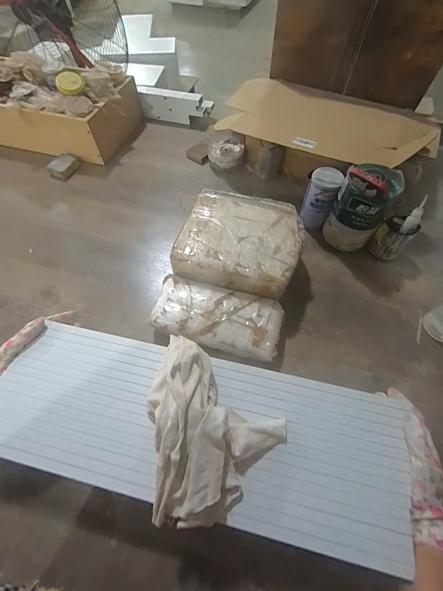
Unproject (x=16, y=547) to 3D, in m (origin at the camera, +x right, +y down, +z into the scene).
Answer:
(-0.283, 0.347, 0.361)

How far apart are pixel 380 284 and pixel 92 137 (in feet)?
2.597

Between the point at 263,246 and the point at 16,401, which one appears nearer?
the point at 16,401

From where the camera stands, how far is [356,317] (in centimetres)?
52.0

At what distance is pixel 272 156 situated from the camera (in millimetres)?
666

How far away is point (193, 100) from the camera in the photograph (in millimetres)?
810

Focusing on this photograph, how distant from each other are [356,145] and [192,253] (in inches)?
18.69

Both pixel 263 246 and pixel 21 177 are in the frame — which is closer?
pixel 263 246

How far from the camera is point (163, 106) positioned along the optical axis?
0.831 metres

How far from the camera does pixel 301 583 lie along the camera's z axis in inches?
13.12

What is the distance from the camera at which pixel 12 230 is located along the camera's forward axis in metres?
0.649

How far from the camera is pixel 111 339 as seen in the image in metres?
0.407

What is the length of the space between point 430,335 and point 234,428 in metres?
0.430

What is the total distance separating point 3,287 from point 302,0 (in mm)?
986

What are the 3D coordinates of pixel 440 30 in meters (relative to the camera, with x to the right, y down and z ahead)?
(0.499, -0.603, 0.595)

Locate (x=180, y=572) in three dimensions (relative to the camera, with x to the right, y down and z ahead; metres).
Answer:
(-0.054, 0.365, 0.345)

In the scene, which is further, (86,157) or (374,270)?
(86,157)

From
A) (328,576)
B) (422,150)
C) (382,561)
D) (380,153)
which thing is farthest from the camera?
(380,153)

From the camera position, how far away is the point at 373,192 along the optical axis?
1.497 feet

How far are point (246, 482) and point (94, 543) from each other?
24.1 centimetres

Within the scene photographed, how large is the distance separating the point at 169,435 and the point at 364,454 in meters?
0.247

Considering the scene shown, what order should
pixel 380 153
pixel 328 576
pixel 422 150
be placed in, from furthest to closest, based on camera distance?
1. pixel 380 153
2. pixel 422 150
3. pixel 328 576

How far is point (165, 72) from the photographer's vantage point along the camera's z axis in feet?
6.405
